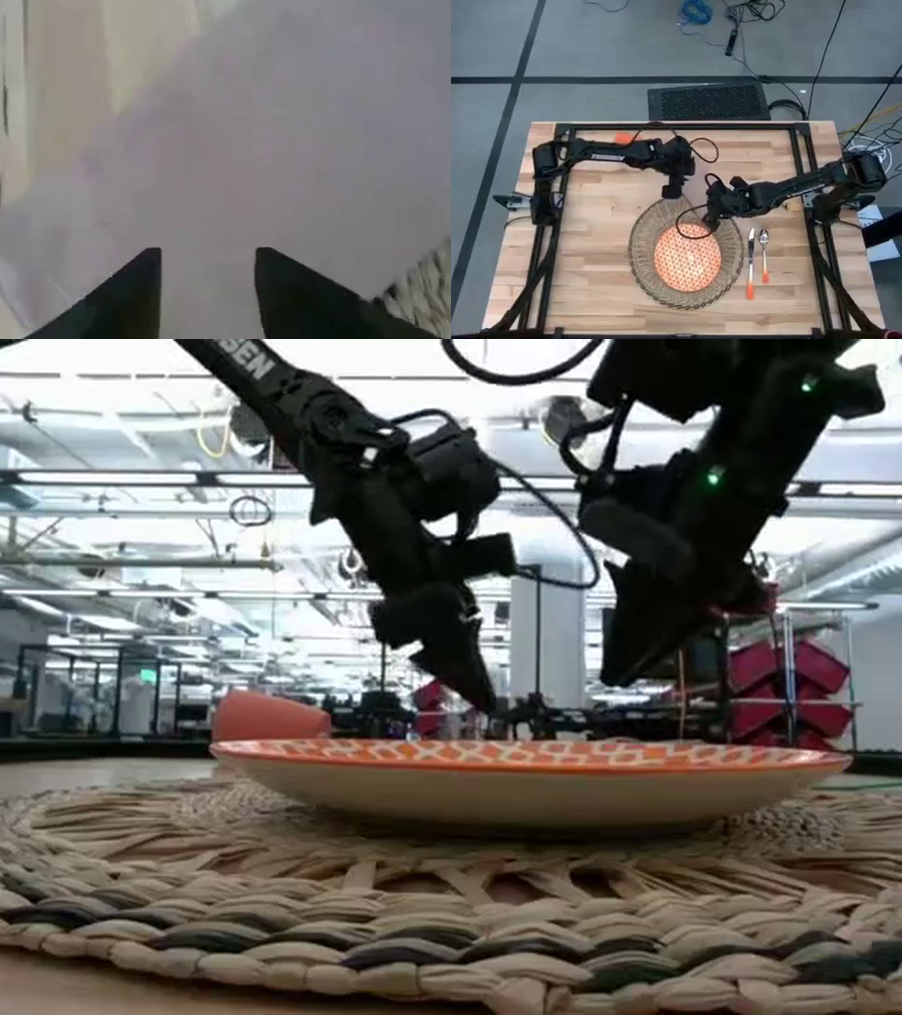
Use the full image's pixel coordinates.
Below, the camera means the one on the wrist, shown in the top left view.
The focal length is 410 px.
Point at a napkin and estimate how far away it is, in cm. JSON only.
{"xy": [299, 154], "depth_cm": 16.4}
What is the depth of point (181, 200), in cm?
17.1
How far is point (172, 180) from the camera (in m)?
0.17
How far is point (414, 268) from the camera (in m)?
0.15
